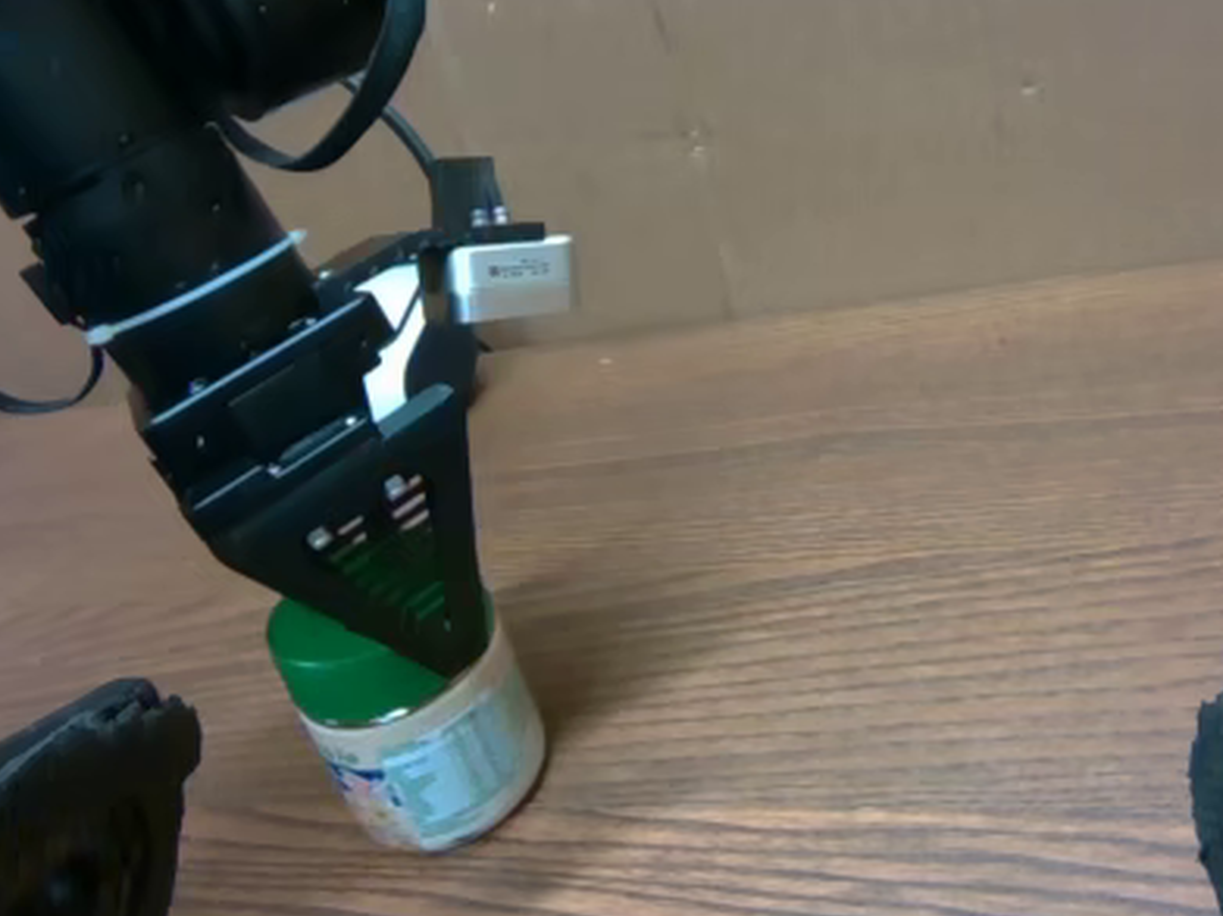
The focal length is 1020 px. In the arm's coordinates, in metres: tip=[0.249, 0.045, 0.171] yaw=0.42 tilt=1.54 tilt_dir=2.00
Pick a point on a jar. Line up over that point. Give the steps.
Jar: pixel (423, 733)
Where the gripper would land: below the picture
Offset right in the picture ≈ -0.120 m
Offset up in the picture ≈ 0.150 m
Picture right, in the arm's axes = (cos(yaw), sin(yaw)) = (cos(0.42), sin(0.42)) = (0.913, 0.408)
Picture up, in the arm's axes = (-sin(yaw), cos(yaw)) = (-0.408, 0.913)
Move = offset right * picture right + offset up * picture up = -0.120 * (0.913, 0.408) + 0.150 * (-0.408, 0.913) = (-0.171, 0.088) m
Goal = tip + move = (0.249, 0.045) + (-0.171, 0.088) = (0.078, 0.133) m
Length of the move = sqrt((-0.171)^2 + 0.088^2) = 0.192 m
Lined up to begin with (within 0.02 m)? 0.192 >= 0.02, so no
